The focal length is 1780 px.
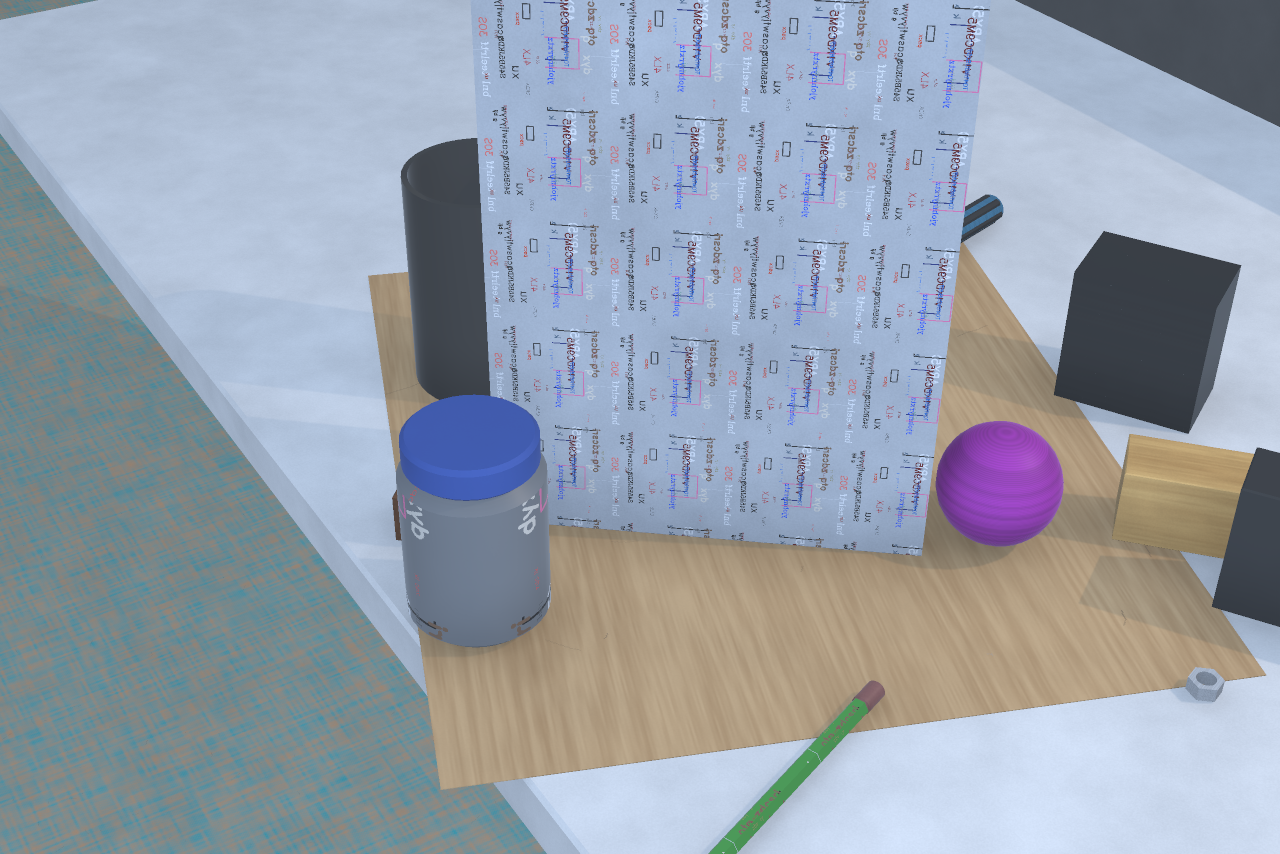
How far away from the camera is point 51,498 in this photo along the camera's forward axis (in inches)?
81.38

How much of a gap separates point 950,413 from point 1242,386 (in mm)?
158

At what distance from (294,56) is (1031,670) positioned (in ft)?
2.46

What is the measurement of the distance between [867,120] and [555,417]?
0.20 meters

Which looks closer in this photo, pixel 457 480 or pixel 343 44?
pixel 457 480

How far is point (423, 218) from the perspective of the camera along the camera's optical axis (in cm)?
85.1

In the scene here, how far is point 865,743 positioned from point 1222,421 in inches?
11.98

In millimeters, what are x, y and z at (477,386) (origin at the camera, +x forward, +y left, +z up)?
(896, 82, 20)

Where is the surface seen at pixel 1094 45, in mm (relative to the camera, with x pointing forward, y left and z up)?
(1287, -328, 275)

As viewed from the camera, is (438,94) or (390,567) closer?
(390,567)

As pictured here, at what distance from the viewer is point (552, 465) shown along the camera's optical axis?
805 millimetres

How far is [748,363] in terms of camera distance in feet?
2.50

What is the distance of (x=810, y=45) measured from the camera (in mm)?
676

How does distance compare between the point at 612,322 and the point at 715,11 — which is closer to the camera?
the point at 715,11

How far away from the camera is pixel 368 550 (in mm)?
811

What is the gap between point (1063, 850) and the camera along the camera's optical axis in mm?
668

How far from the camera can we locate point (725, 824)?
0.68 m
